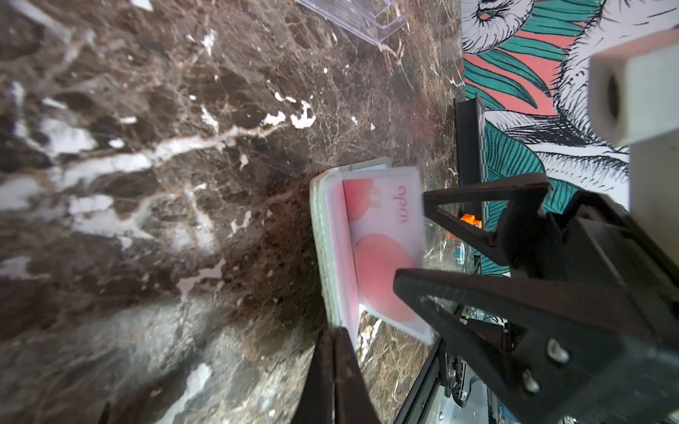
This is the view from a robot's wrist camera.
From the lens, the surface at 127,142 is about 3 inches away.
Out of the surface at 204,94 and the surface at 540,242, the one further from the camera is the surface at 540,242.
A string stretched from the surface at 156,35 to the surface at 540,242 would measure 9 inches.
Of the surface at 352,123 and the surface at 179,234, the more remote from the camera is the surface at 352,123.
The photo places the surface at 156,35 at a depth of 3 inches.
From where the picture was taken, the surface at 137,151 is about 3 inches away.
